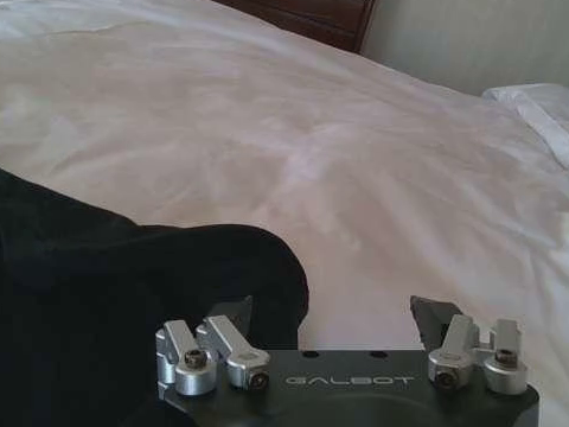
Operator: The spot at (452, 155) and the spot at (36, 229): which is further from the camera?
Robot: The spot at (452, 155).
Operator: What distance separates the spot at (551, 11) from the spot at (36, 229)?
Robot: 322.5 cm.
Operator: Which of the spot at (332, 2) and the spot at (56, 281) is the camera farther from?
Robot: The spot at (332, 2).
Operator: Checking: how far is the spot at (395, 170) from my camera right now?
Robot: 52.0 cm.
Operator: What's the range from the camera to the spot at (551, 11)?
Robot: 267.8 cm.
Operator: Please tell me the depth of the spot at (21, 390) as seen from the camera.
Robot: 22.6 cm.
